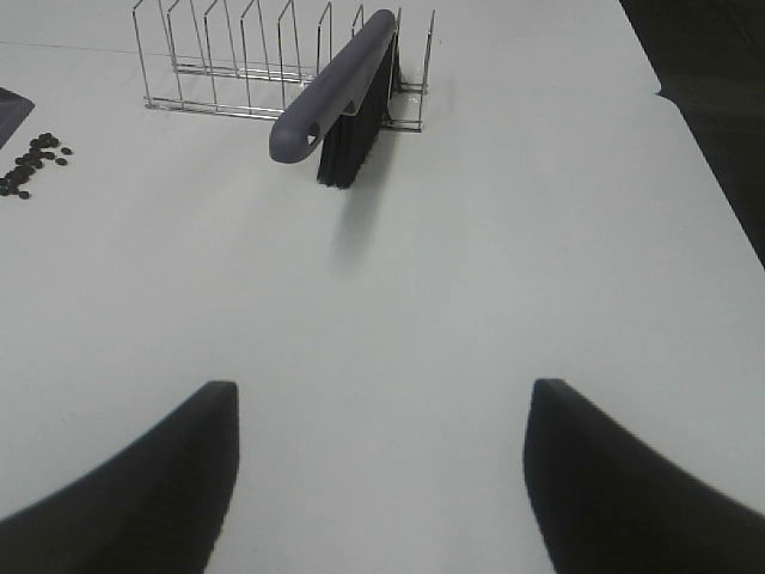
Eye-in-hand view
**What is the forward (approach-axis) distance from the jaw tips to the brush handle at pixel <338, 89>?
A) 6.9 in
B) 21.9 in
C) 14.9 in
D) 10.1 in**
C

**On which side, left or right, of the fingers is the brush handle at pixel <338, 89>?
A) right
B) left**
B

